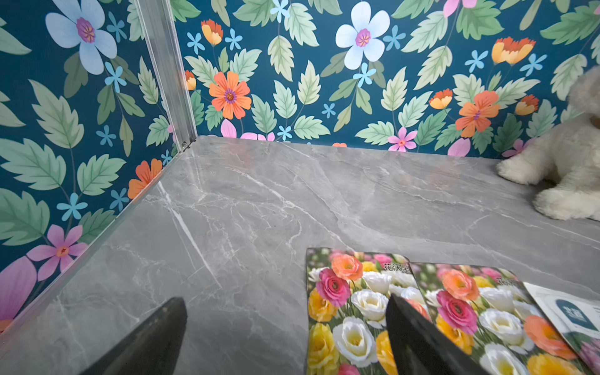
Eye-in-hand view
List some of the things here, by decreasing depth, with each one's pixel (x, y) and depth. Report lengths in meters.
floral seed packet: [348, 293], 0.206 m
floral seed packet: [490, 315], 0.195 m

